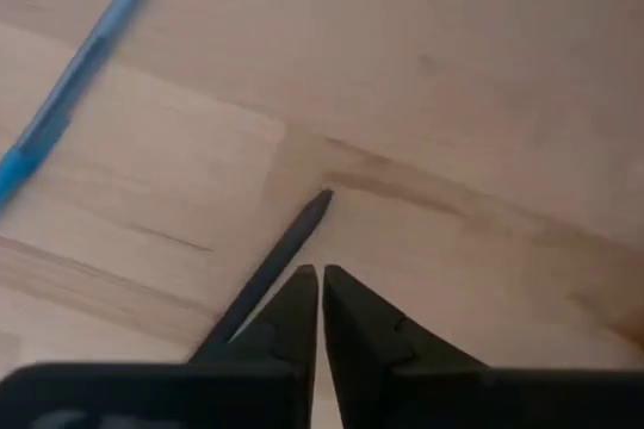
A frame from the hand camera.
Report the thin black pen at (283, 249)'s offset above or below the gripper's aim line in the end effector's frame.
Down by 2.2 centimetres

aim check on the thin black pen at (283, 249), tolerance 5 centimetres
Yes

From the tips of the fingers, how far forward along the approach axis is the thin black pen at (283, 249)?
6.3 centimetres

